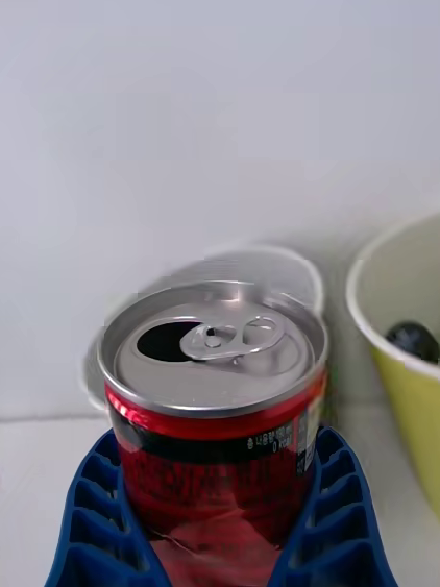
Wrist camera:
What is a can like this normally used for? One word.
Drinking
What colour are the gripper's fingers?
The gripper's fingers are blue.
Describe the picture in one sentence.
A blue gripper holds an opened drink can on a white surface, with a yellow-green container to the right and a pale wall behind.
i need the depth for the spot at pixel 45,187
Measure in inches.
15.8 inches
